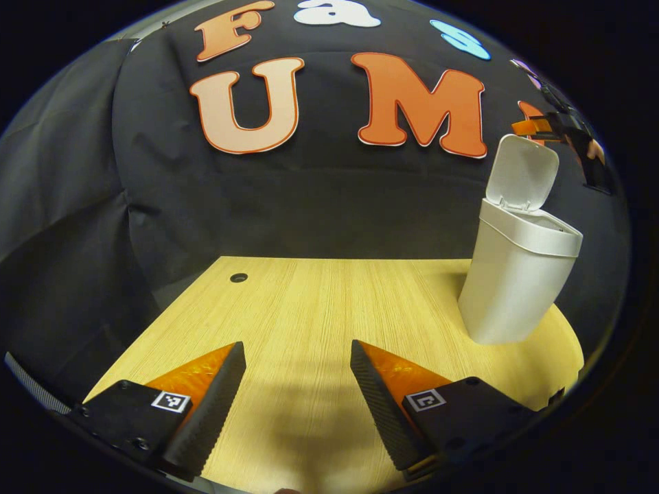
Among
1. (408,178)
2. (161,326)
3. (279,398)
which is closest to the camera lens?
(279,398)

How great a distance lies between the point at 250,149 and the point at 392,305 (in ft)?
1.746

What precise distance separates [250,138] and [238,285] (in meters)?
0.425

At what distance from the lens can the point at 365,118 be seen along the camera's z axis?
1.346 feet

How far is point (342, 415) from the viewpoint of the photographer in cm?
22.9

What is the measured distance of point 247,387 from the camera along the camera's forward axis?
0.266 meters

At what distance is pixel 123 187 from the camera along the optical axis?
352 mm

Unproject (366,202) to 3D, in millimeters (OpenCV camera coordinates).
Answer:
(94, -125, 534)

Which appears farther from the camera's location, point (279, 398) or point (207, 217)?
point (207, 217)

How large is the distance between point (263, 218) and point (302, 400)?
486mm

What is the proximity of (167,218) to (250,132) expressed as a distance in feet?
1.138

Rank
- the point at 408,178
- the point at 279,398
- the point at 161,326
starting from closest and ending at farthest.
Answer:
the point at 279,398
the point at 161,326
the point at 408,178

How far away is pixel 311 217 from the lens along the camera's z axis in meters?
0.559

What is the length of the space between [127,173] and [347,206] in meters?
0.589

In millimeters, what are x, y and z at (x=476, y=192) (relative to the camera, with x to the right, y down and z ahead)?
(421, -172, 500)

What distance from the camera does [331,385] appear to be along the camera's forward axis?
11.22 inches

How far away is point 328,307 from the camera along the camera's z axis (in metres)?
0.475

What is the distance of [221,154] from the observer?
0.452 meters

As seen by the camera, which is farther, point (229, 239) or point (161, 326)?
point (229, 239)

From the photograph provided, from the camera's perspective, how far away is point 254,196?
0.522 meters

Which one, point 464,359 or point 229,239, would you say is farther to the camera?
point 229,239

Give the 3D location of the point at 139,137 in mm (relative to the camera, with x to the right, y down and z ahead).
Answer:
(-464, -331, 331)

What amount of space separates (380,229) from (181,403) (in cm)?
57.8
